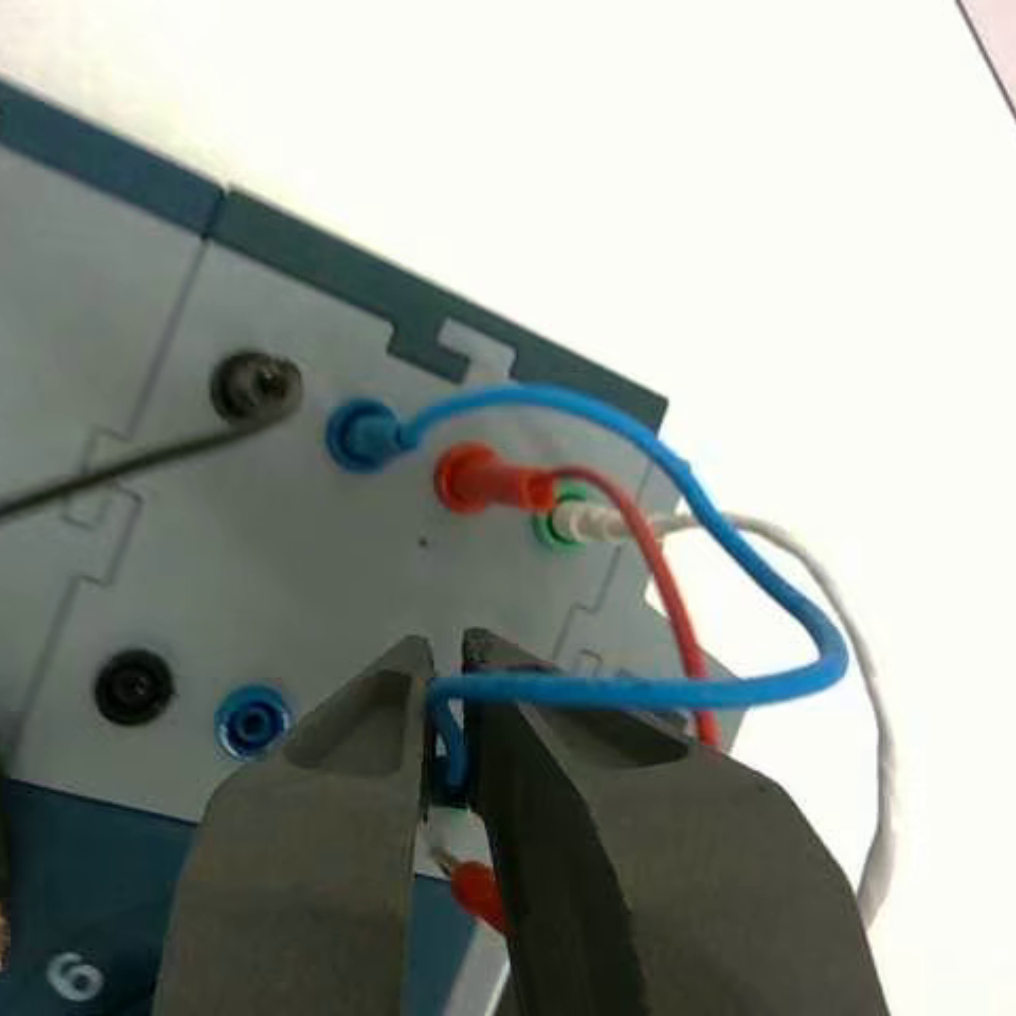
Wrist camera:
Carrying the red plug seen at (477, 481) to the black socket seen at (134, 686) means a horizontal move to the left in the frame.
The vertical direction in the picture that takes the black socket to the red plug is up.
